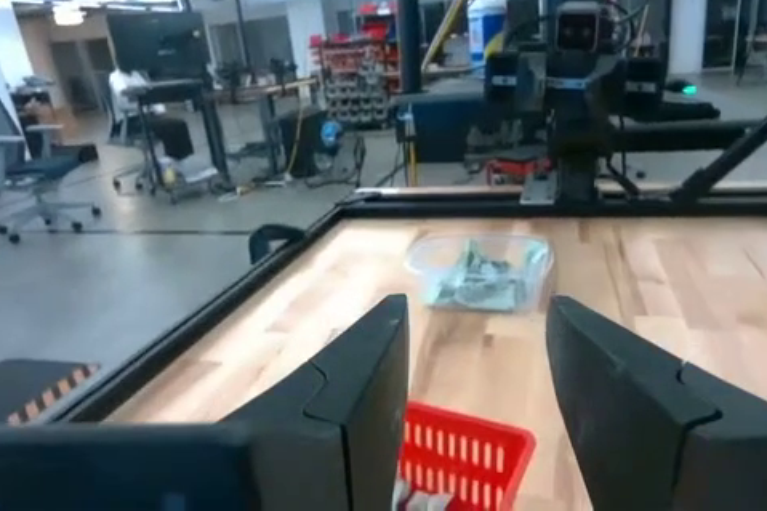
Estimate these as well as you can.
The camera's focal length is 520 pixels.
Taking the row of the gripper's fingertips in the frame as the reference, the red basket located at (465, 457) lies below it.
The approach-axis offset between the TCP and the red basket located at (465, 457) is 5.1 inches.
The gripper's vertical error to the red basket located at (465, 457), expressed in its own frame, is 6.4 inches down.
